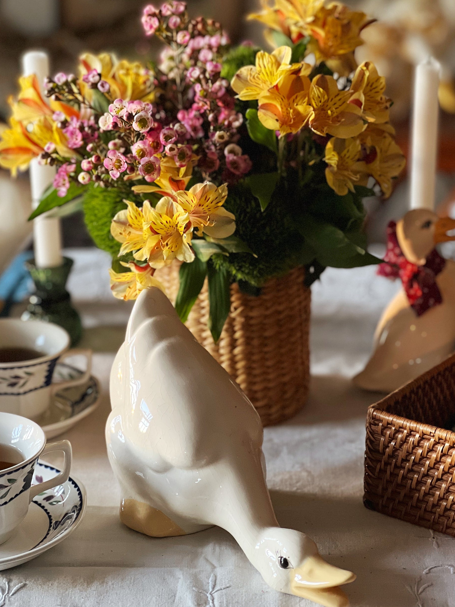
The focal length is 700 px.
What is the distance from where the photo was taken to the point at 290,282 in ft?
2.31

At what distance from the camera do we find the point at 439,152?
115 inches

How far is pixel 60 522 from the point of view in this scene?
0.55m

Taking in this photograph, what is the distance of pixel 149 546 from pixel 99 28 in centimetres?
273

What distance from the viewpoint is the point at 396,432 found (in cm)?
56

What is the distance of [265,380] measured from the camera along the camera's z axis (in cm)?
72

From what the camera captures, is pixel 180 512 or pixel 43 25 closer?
pixel 180 512

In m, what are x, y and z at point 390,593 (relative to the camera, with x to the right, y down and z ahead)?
(0.12, 0.21, 0.50)

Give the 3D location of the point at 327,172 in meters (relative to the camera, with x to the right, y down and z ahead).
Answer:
(0.09, -0.11, 0.61)

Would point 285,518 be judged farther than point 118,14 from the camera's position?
No

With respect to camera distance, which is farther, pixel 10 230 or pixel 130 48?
pixel 130 48

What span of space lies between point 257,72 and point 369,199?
1.63ft

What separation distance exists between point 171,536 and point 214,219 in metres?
0.25

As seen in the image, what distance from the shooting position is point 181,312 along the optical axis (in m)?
0.64

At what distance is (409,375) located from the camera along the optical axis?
0.79 meters

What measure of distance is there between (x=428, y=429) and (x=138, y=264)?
10.6 inches

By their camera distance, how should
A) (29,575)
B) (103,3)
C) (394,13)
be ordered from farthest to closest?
(103,3), (394,13), (29,575)

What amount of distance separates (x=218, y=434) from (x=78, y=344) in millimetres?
469

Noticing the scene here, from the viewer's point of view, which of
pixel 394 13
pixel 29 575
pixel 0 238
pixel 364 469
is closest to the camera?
pixel 29 575

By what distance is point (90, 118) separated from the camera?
66 centimetres

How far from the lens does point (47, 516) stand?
564 mm

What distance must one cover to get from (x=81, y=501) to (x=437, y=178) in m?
2.85

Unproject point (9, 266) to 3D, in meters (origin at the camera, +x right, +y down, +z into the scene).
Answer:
(-0.36, -0.06, 1.17)
